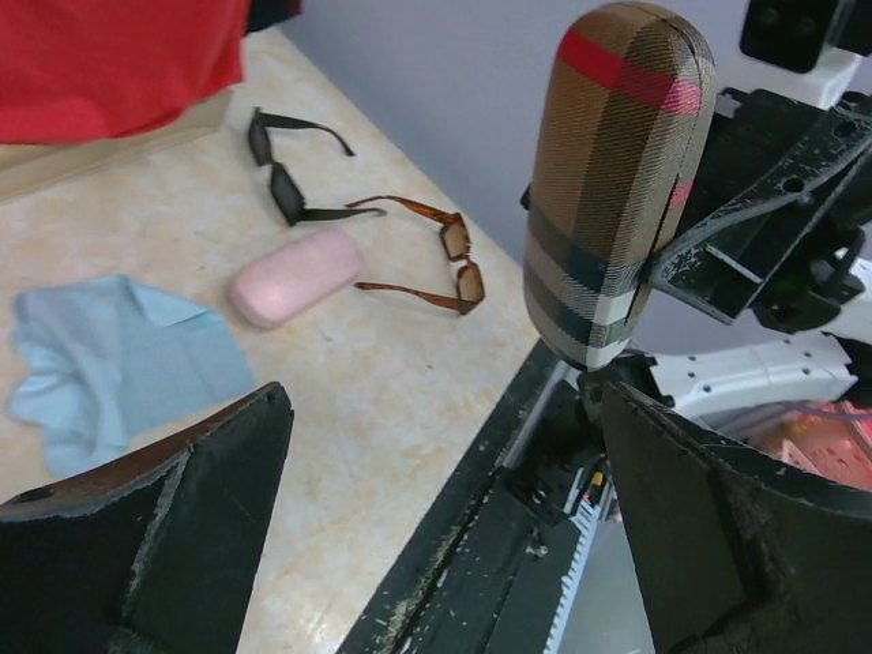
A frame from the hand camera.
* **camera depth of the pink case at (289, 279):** 49.2 cm
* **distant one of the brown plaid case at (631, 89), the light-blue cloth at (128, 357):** The light-blue cloth
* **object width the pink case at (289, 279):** 6.1 cm
